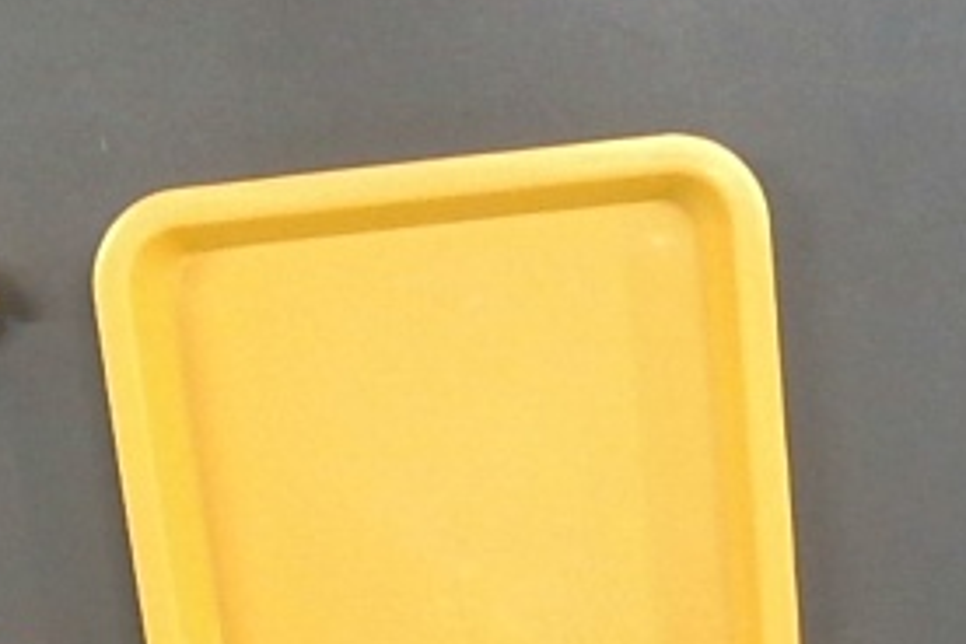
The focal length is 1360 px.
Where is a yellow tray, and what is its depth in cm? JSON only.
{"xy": [446, 407], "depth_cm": 56.3}
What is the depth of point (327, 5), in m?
0.539
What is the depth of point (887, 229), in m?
0.548
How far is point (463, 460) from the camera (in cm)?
56.6
